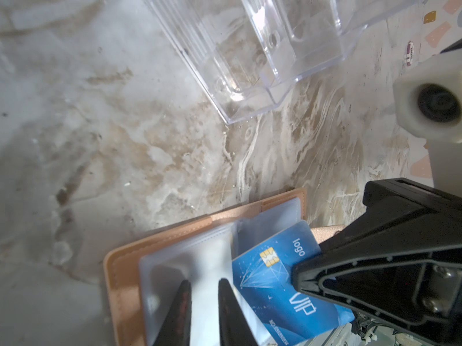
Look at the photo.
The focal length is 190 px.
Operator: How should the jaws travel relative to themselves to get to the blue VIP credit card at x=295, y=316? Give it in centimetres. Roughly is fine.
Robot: Right by 6 cm, down by 5 cm, forward by 2 cm
